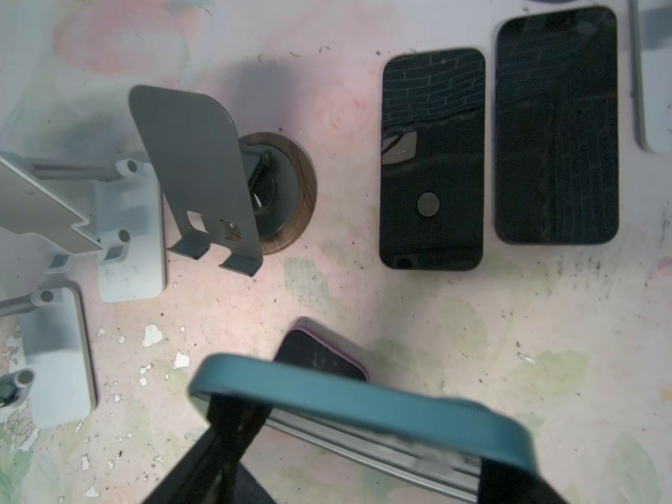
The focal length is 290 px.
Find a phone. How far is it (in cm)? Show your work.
Location: (431, 83)
Edges: (430, 269), (434, 51)
Size in the image = sqrt((434 - 430)^2 + (269 - 51)^2) = 218 px
Physical size ≈ 15.0 cm
Distance from the camera = focal length * physical size / size in the image = 290 * 15.0 / 218 = 20.0 cm
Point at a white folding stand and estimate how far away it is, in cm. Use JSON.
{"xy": [28, 200], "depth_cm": 17.8}
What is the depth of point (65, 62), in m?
0.29
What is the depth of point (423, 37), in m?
0.22
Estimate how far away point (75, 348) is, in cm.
26.2
